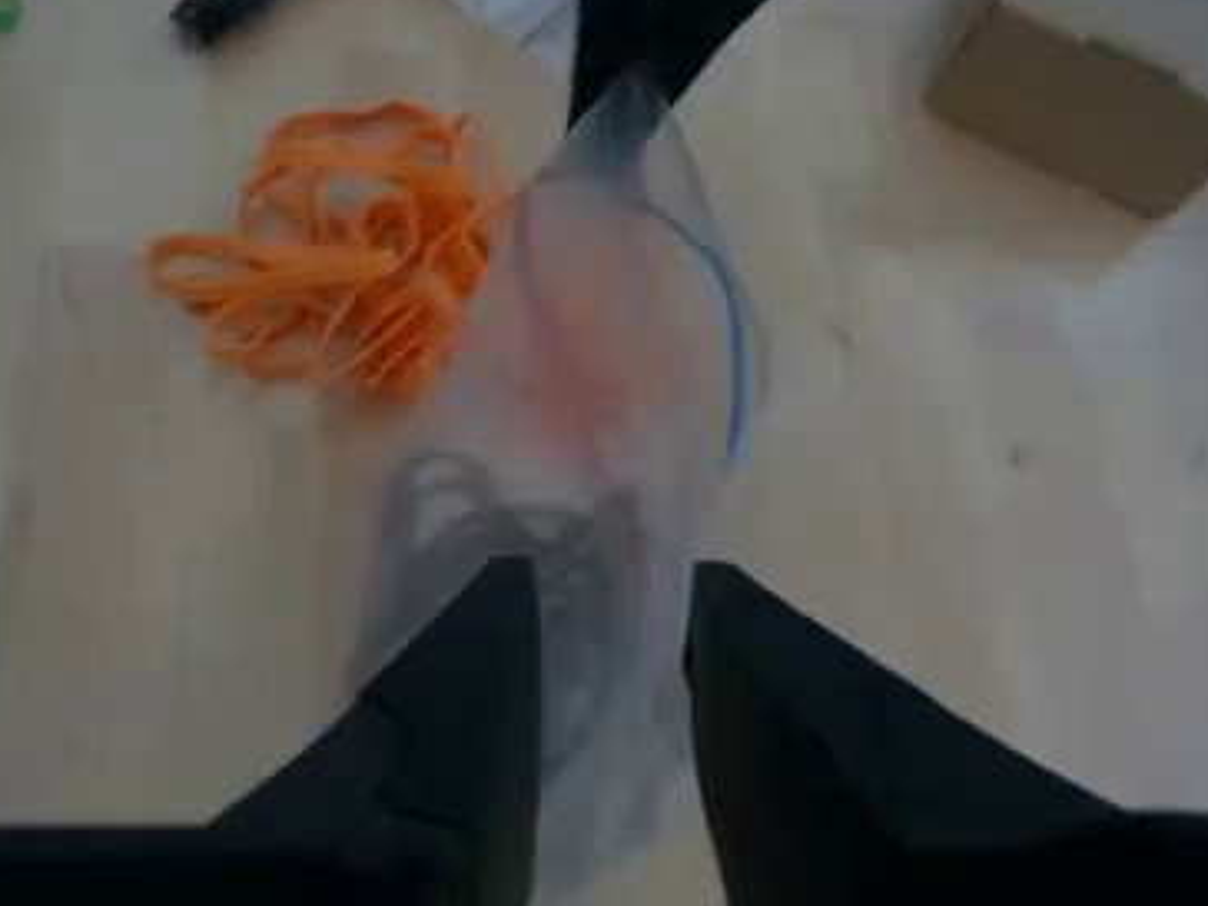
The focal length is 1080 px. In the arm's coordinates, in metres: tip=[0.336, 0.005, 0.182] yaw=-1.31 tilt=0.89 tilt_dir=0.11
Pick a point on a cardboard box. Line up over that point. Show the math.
Cardboard box: at (1110, 58)
Going straight down, the gripper lands at: (404, 858)
Error right in the picture ~ 0.228 m
Error up in the picture ~ 0.258 m
Picture right, in the arm's axes = (cos(yaw), sin(yaw)) = (cos(-1.31), sin(-1.31)) = (0.258, -0.966)
Picture up, in the arm's axes = (-sin(yaw), cos(yaw)) = (0.966, 0.258)
Move = error right * picture right + error up * picture up = 0.228 * (0.258, -0.966) + 0.258 * (0.966, 0.258) = (0.308, -0.154) m
Target = tip + move = (0.336, 0.005) + (0.308, -0.154) = (0.644, -0.149) m
Distance to move = sqrt(0.308**2 + (-0.154)**2) = 0.344 m
Lined up already (within 0.02 m)? 0.344 >= 0.02, so no
